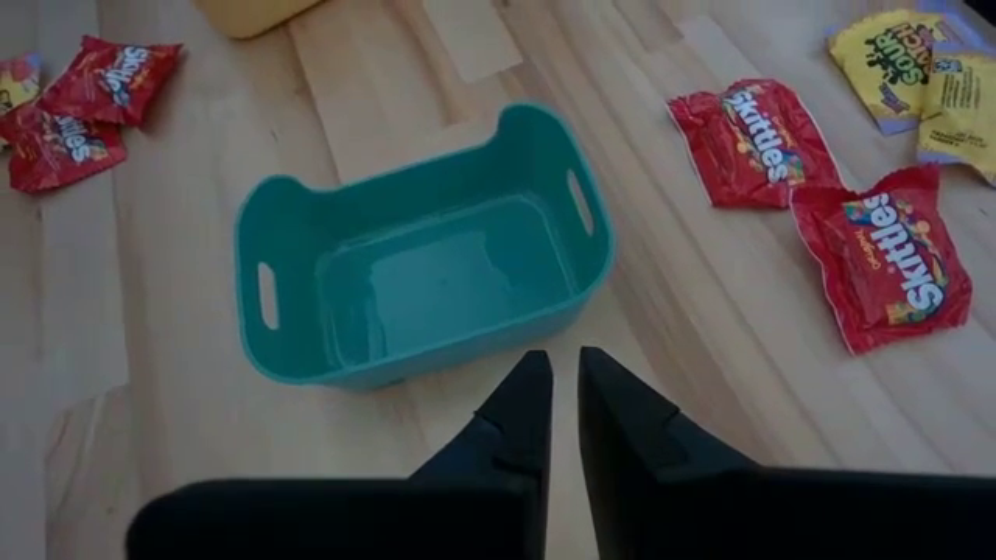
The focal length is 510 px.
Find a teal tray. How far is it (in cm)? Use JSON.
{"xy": [422, 257], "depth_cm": 27.0}
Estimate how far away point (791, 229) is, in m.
0.256
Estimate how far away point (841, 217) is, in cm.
23.7
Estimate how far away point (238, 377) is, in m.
0.259
